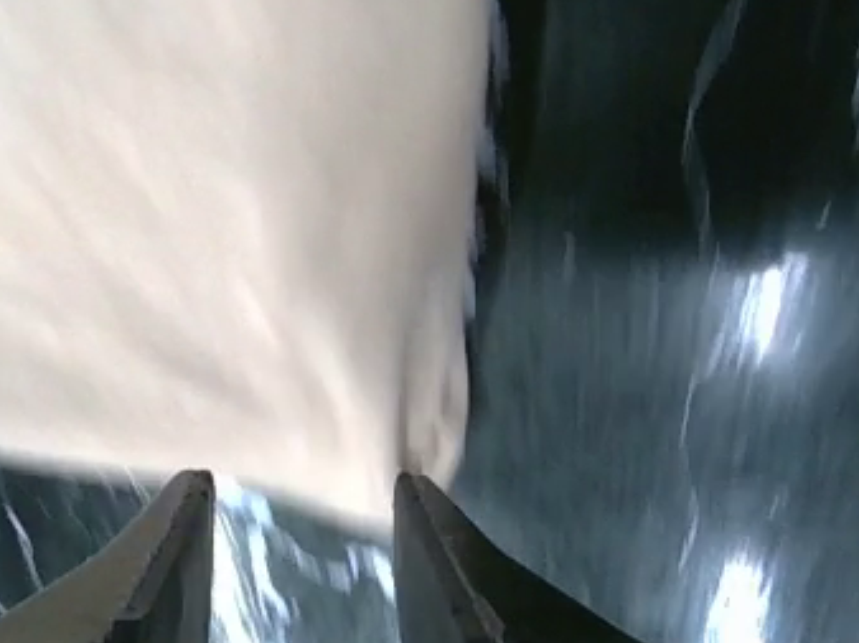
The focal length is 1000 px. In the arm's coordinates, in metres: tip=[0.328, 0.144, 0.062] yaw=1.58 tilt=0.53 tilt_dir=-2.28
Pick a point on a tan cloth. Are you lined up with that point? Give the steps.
Tan cloth: pixel (6, 97)
Spot straight below the gripper: (395, 365)
Offset right in the picture ≈ -0.081 m
Offset up in the picture ≈ 0.040 m
Picture right, in the arm's axes = (cos(yaw), sin(yaw)) = (cos(1.58), sin(1.58)) = (-0.009, 1.000)
Picture up, in the arm's axes = (-sin(yaw), cos(yaw)) = (-1.000, -0.009)
Move = offset right * picture right + offset up * picture up = -0.081 * (-0.009, 1.000) + 0.040 * (-1.000, -0.009) = (-0.039, -0.081) m
New position = tip + move = (0.328, 0.144) + (-0.039, -0.081) = (0.289, 0.063) m
Length of the move = sqrt((-0.039)^2 + (-0.081)^2) = 0.090 m
Lined up (within 0.02 m)? 0.090 >= 0.02, so no
